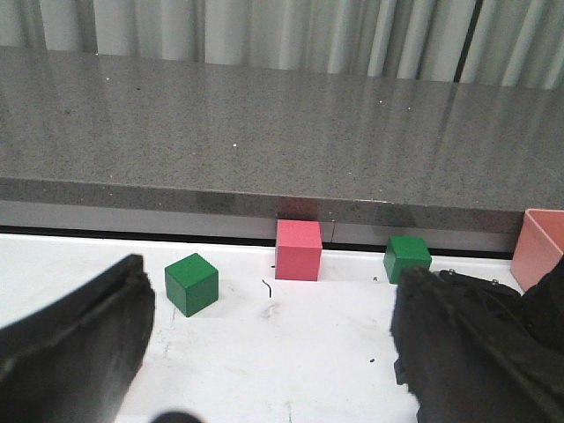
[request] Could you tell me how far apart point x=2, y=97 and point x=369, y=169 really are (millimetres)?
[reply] 707 mm
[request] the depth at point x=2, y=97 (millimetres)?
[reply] 836 mm
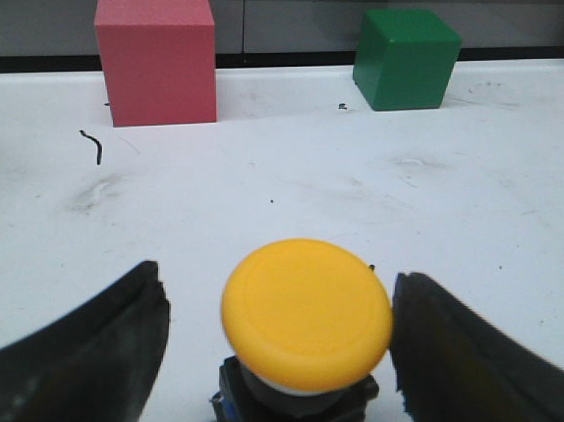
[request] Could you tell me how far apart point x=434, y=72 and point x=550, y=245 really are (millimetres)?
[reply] 129 mm
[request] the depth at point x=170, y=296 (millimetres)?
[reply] 194 mm
